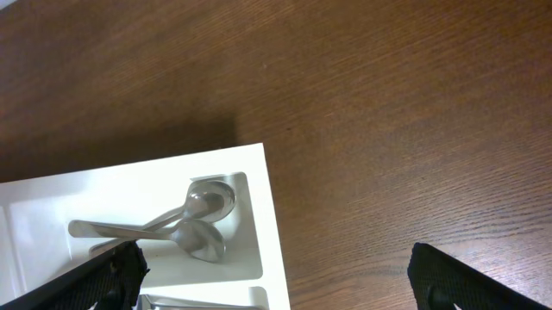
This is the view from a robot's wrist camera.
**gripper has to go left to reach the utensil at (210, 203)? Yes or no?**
yes

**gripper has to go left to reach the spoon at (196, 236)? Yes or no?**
yes

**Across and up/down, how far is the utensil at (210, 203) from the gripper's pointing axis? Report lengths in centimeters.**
You'd move 6.3 centimeters left and 8.6 centimeters down.

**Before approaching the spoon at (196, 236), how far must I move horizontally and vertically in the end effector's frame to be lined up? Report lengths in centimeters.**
The gripper should go 7.7 centimeters left and 11.8 centimeters down.

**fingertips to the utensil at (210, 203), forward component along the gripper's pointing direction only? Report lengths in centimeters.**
The utensil at (210, 203): 15.6 centimeters.

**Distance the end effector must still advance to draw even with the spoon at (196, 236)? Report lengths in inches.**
5.7 inches ahead.

